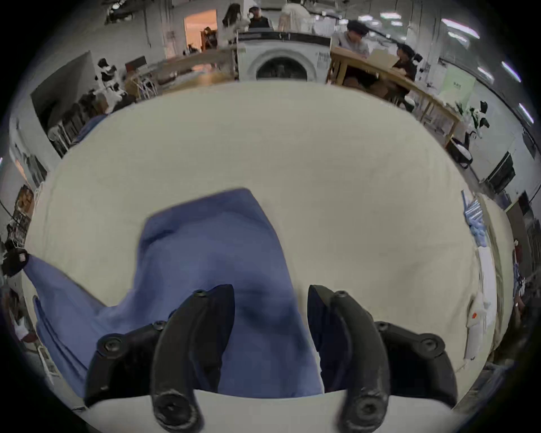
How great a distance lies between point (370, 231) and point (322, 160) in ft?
0.397

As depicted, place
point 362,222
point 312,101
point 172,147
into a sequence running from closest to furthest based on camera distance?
point 362,222 → point 172,147 → point 312,101

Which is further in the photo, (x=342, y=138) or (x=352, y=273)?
(x=342, y=138)

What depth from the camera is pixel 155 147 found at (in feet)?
0.794

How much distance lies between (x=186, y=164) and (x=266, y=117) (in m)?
0.186

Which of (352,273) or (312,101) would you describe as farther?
(312,101)

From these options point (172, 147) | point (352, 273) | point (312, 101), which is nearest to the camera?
point (352, 273)

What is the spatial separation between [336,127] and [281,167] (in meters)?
0.185

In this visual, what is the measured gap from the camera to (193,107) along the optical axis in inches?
13.32

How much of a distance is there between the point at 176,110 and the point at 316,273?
0.519 m

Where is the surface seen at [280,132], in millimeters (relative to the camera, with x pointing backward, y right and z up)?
(-257, 18, 148)

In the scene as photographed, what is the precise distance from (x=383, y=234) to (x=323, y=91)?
0.549 m

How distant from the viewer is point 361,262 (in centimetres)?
14.4

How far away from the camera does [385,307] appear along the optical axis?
11.8 centimetres

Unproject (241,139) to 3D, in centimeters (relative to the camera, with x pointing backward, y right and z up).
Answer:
(-24.2, -4.9, 12.7)

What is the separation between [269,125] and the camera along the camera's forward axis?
0.269 meters

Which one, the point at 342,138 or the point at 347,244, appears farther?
the point at 342,138

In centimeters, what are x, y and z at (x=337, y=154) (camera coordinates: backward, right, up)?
(-23.1, 10.8, 10.1)

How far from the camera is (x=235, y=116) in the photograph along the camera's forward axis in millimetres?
292

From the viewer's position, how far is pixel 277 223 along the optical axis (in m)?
0.165

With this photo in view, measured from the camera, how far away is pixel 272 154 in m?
0.223

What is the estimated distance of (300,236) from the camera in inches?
6.24

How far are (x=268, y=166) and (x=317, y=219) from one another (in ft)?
0.321
